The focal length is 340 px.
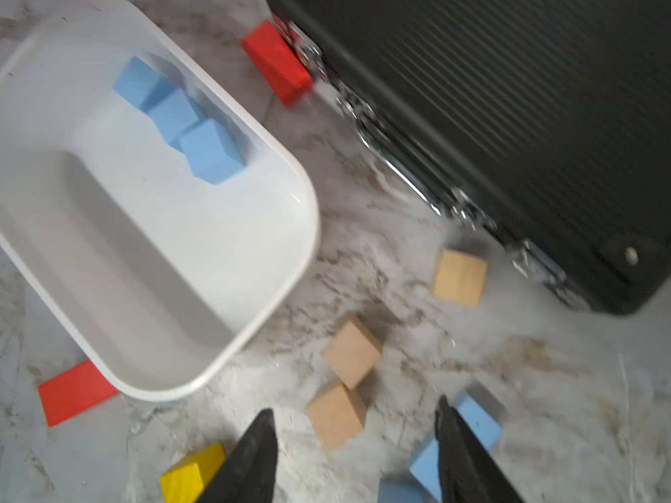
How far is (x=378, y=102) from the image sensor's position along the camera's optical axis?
0.677ft

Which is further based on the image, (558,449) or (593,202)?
(558,449)

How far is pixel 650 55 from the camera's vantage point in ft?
0.57

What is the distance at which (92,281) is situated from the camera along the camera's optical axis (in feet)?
0.82

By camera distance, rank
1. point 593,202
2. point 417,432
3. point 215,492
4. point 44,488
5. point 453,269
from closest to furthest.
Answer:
1. point 215,492
2. point 593,202
3. point 453,269
4. point 417,432
5. point 44,488

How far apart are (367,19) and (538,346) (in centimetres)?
23.3

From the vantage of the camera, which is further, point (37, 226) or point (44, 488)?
point (44, 488)

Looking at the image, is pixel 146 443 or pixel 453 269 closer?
pixel 453 269

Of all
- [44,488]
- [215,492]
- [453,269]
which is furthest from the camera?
[44,488]

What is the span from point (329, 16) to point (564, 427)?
29.6cm

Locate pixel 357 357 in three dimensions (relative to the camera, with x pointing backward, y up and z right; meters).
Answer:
(-0.221, -0.064, 0.015)

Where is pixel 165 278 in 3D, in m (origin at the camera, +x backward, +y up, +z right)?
(-0.276, -0.019, -0.132)

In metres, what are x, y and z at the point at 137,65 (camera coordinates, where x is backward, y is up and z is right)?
(-0.264, 0.134, -0.151)

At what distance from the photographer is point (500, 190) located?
0.600ft

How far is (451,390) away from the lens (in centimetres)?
23.8

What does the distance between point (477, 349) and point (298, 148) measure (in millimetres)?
196

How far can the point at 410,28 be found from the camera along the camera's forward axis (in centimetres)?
19.8

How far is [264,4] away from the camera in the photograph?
0.28 meters

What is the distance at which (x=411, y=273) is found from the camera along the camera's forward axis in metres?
0.25

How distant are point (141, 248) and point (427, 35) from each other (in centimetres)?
25.7

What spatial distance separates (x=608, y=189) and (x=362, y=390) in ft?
0.64

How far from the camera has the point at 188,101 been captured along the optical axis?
0.25 meters

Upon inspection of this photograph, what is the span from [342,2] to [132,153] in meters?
0.21
